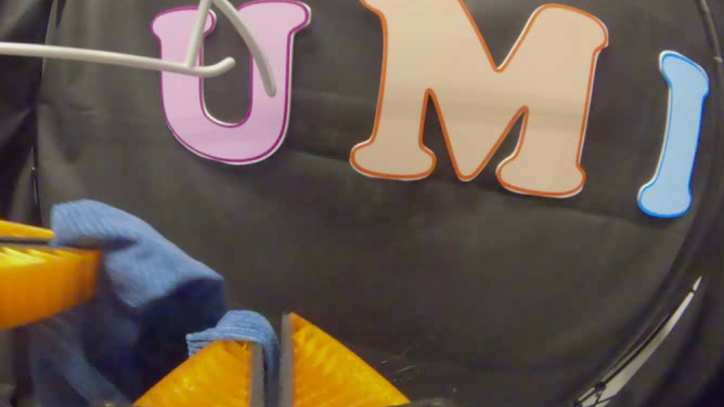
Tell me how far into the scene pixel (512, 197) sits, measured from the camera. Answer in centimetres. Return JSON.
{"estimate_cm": 45.4}
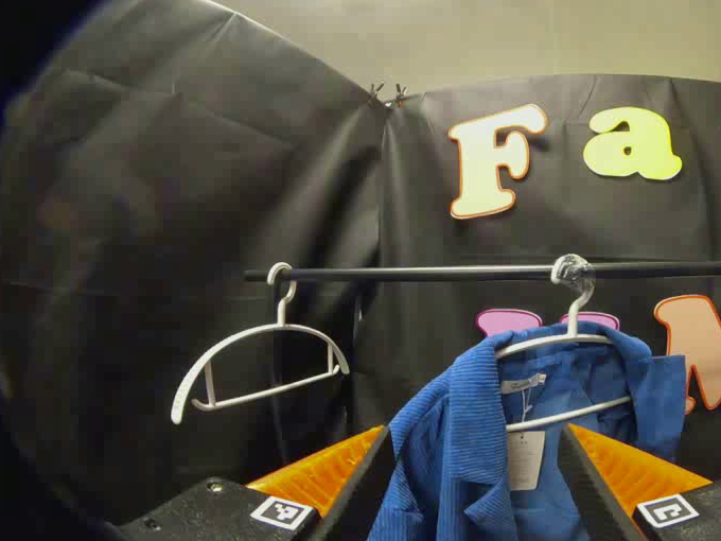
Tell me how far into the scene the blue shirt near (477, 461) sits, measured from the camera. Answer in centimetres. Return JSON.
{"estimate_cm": 20.9}
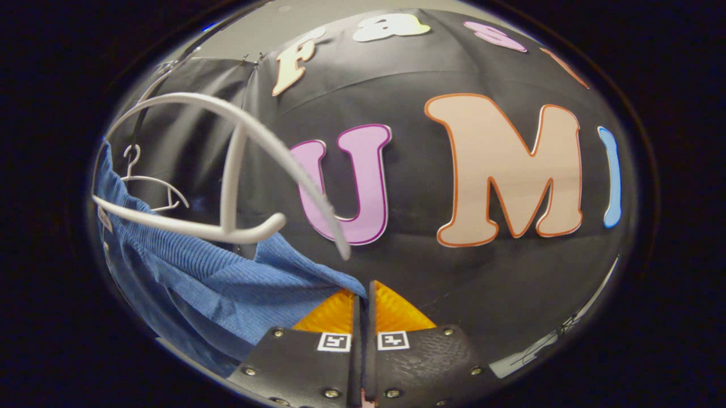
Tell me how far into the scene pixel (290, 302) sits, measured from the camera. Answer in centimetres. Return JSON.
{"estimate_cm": 12.3}
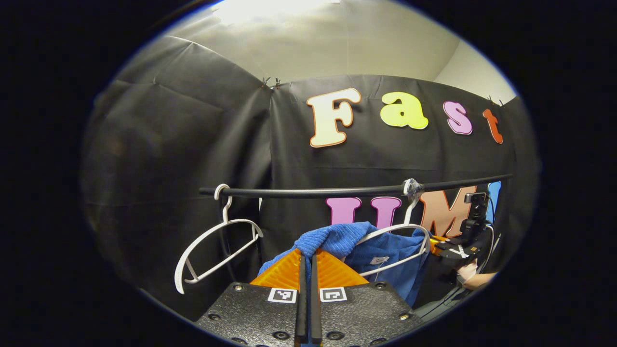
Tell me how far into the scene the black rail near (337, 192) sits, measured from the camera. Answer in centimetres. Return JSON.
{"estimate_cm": 24.0}
